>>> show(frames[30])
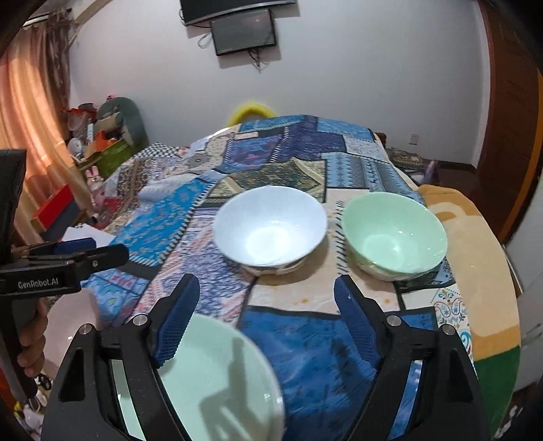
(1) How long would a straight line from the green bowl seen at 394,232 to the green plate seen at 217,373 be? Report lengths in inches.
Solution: around 10.9 inches
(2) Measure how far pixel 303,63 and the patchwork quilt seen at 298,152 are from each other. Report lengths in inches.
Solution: around 40.4 inches
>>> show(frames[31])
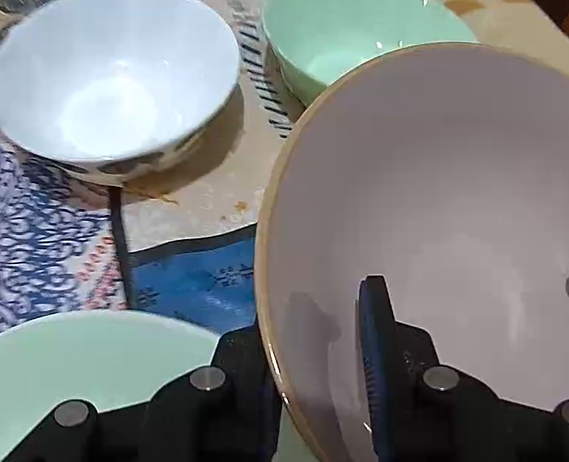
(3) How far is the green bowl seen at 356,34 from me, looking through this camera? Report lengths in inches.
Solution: around 11.7 inches
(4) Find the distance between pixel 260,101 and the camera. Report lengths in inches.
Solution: around 10.6 inches
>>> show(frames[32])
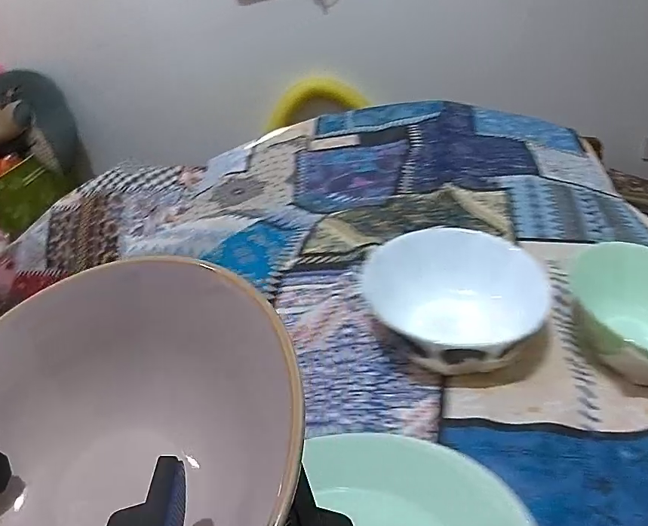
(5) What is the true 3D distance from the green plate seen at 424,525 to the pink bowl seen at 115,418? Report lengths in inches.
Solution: around 6.1 inches
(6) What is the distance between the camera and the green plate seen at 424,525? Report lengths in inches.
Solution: around 7.8 inches
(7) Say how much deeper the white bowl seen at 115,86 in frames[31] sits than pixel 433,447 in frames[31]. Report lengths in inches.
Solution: around 7.7 inches
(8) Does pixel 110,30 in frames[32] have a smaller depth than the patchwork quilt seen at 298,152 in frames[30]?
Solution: no
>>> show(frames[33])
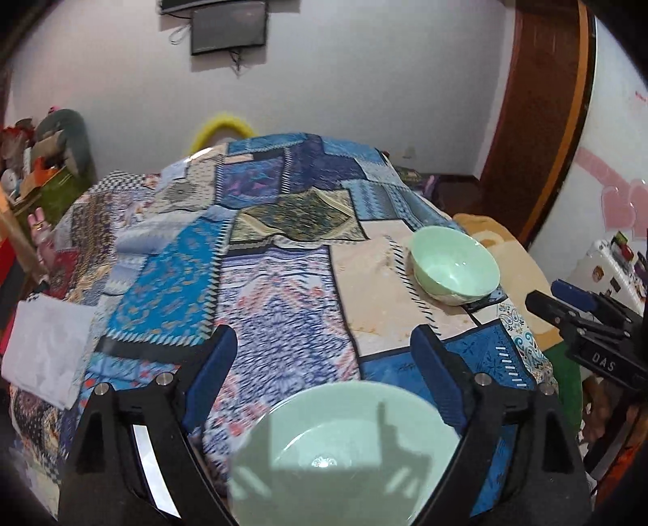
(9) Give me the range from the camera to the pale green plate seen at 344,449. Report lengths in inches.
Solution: around 6.7 inches
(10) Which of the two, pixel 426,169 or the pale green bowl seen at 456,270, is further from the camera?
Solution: pixel 426,169
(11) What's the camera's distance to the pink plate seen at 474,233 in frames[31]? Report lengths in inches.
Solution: around 5.9 inches
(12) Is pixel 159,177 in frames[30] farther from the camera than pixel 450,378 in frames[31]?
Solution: yes
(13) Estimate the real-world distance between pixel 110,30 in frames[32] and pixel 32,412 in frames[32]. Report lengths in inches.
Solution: around 65.1 inches
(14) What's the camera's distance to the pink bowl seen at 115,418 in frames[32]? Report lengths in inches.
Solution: around 5.9 inches
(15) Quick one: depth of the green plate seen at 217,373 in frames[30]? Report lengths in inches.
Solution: around 6.0 inches
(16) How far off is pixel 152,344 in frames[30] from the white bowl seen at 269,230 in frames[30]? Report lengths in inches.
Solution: around 9.9 inches
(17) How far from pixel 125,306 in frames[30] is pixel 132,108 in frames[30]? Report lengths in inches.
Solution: around 64.2 inches
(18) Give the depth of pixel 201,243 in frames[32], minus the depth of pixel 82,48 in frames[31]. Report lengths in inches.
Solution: 15.5 inches
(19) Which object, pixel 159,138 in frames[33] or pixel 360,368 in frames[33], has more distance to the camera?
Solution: pixel 159,138 in frames[33]
